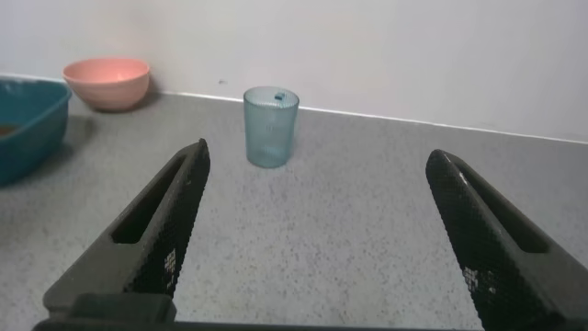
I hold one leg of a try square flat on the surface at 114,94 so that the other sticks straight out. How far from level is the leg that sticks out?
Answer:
19°
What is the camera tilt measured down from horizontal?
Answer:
35°
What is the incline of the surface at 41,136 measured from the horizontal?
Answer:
70°
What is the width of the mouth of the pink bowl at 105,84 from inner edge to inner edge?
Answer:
0.13 metres
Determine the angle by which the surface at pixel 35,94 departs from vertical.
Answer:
13°
